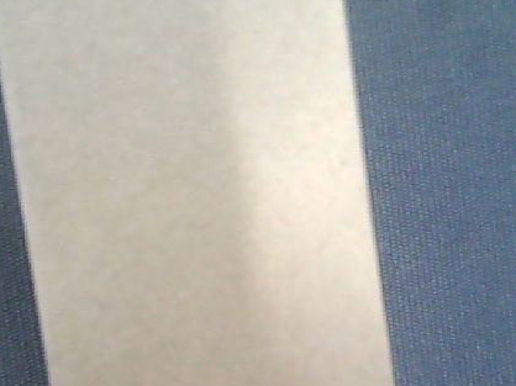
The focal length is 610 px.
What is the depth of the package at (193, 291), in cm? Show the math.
Actual span ≈ 5.5 cm
Endpoints: (38, 312), (377, 267)
Span in the image = √((377 - 38)² + (312 - 267)²) = 342 px
Depth = focal length · actual span / span in the image = 610 · 5.5 / 342 = 9.8 cm
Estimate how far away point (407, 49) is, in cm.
24.0
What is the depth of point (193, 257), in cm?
9.6
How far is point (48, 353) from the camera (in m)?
0.10
